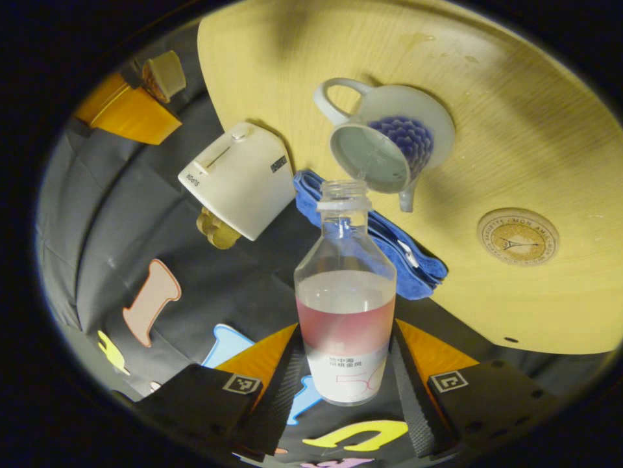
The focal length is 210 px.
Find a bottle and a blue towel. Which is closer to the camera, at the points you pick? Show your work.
Bottle: at (344, 272), depth ≈ 9.9 cm
Blue towel: at (420, 268), depth ≈ 35.2 cm
Comparison: 9.9 < 35.2
Closer: bottle
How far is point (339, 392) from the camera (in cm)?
10.6
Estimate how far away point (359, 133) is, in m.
0.135
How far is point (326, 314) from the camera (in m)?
0.098
